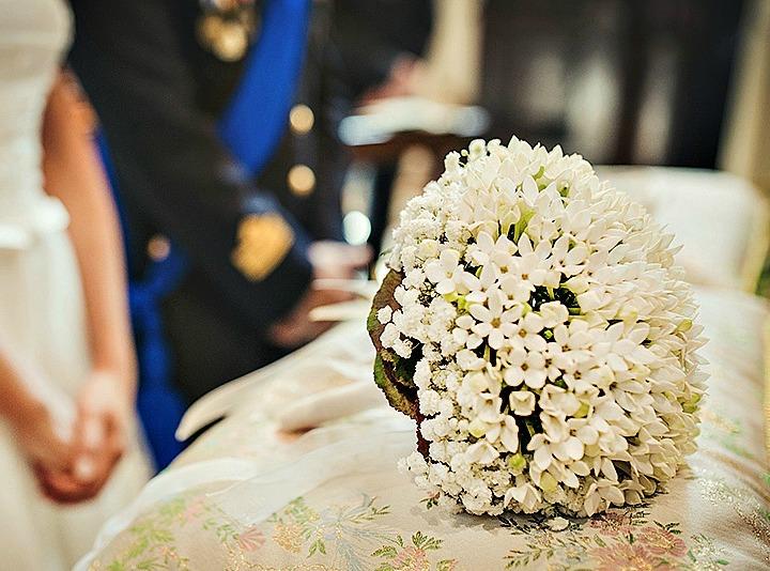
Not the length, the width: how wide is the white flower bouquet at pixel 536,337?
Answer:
Around 20.2 cm
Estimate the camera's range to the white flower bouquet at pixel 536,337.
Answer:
Around 74.9 cm
